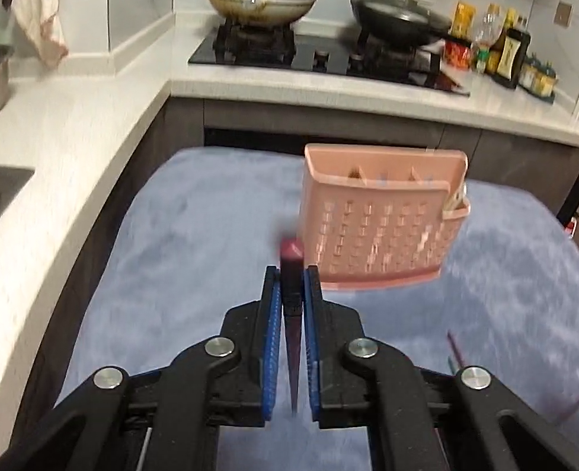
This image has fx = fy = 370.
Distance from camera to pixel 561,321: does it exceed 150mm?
Yep
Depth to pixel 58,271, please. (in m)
0.330m
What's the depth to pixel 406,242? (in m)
0.376m
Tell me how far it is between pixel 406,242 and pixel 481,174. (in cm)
72.6cm
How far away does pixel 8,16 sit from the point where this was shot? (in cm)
53.7cm
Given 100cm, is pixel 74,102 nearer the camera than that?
Yep
